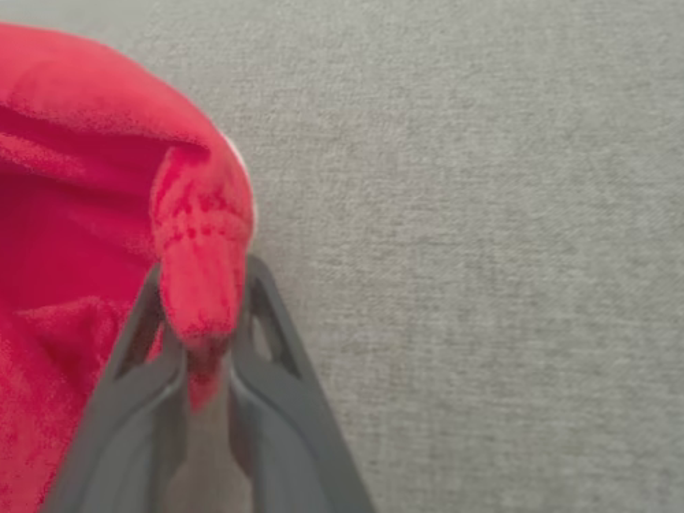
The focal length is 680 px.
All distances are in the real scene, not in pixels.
direct distance pixel (635,147)–pixel (636,315)	55 mm
depth at pixel (463,292)	146 mm
distance camera to pixel (636,315)	140 mm
